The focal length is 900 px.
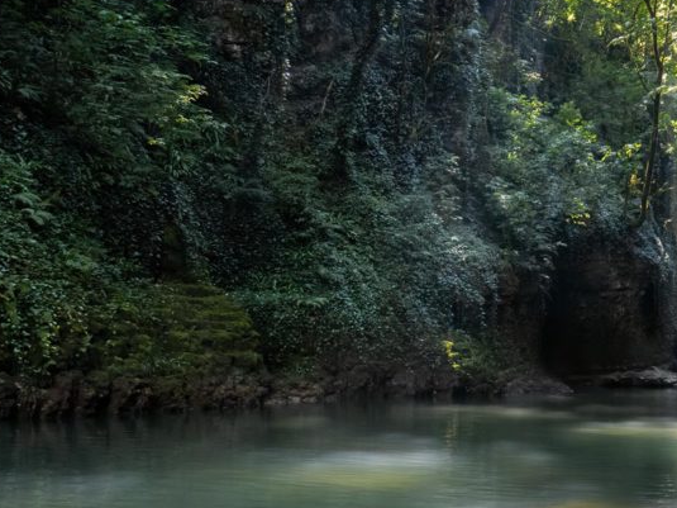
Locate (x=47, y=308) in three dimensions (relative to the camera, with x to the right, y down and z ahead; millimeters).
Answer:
(-4111, 770, 12769)

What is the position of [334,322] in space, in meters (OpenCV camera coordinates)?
(-0.08, 1.40, 18.46)

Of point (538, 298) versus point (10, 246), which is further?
point (538, 298)

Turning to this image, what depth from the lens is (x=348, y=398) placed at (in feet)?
59.4

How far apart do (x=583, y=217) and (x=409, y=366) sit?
26.9ft

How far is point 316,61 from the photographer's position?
900 inches

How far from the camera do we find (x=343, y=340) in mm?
18614

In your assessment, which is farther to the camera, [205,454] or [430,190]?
[430,190]

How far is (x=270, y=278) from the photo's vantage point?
60.9 ft

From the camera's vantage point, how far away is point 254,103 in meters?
20.6

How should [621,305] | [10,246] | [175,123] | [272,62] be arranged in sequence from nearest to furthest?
[10,246], [175,123], [272,62], [621,305]

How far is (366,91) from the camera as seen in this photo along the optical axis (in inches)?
896

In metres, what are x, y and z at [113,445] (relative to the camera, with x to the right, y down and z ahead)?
(-2.60, 2.21, 10.43)

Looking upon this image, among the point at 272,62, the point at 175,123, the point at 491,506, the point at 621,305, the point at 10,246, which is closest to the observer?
the point at 491,506

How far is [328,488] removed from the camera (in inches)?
318

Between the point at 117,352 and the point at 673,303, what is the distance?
1907 cm

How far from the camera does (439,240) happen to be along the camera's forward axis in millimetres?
21497

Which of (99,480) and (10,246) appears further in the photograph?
(10,246)

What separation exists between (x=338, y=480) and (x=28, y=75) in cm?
1009

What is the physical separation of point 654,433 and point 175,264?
28.2 ft

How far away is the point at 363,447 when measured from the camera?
11004 millimetres

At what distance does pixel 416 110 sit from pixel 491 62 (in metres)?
4.89

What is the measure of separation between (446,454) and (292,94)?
13.4 meters
